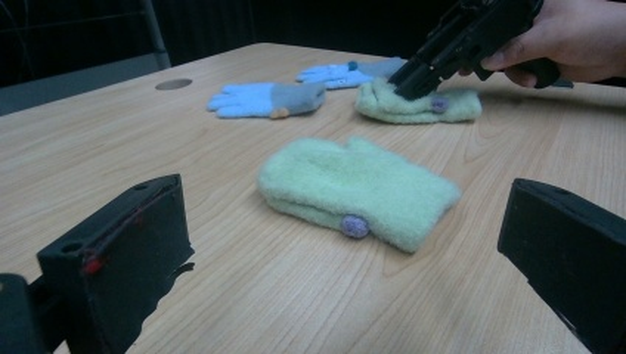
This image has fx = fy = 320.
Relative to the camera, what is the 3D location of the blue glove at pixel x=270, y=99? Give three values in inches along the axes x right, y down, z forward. (-1.7, -3.2, 13.2)
